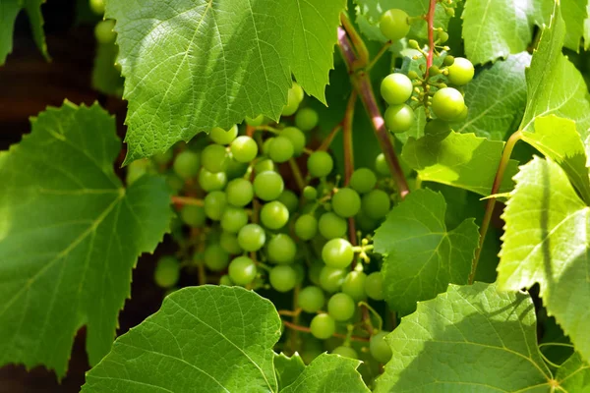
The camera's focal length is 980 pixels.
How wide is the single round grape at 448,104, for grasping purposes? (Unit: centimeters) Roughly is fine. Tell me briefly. 1 cm
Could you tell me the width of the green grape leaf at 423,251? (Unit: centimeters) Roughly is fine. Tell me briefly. Looks like 5 cm.
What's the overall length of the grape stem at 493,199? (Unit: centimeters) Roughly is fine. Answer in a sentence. That's around 6 cm.
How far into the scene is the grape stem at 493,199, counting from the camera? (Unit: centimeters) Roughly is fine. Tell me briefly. Depth: 37 cm.
